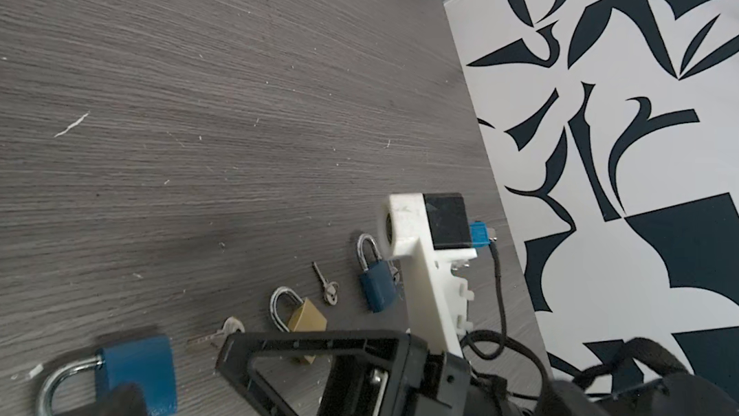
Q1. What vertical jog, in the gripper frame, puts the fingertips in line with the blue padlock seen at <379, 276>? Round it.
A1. down by 20 centimetres

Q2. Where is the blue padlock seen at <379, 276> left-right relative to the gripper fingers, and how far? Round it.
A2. right by 4 centimetres

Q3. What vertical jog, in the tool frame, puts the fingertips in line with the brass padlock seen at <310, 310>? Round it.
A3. down by 17 centimetres

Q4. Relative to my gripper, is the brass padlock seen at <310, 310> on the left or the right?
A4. left

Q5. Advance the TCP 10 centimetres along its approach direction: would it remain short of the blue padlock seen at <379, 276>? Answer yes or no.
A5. yes

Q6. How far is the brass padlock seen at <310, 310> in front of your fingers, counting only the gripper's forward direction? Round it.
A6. about 19 centimetres

